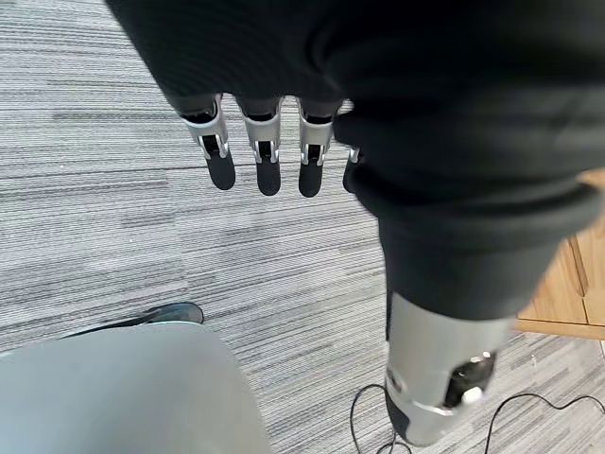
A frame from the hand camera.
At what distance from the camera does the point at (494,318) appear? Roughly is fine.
7 centimeters.
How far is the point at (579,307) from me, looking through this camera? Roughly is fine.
71 centimeters.
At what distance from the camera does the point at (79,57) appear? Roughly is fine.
55 centimeters.
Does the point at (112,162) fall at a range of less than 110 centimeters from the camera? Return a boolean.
True
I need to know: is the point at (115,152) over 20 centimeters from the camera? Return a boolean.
True
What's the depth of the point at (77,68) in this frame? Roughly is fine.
54 centimeters.
